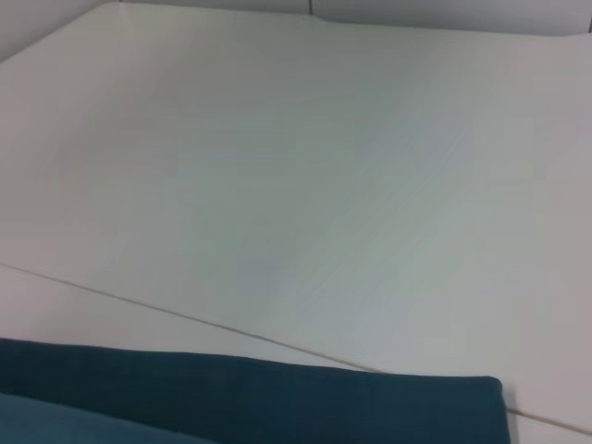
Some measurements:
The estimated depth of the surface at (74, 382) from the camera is 14.5 inches.
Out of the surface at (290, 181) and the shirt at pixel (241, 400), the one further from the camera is the surface at (290, 181).
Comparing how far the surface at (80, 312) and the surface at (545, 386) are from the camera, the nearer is the surface at (545, 386).
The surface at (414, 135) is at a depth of 23.0 inches.
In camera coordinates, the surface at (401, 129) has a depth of 23.5 inches.
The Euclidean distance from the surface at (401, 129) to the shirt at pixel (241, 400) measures 14.0 inches.
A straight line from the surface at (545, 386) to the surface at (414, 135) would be 12.2 inches long.
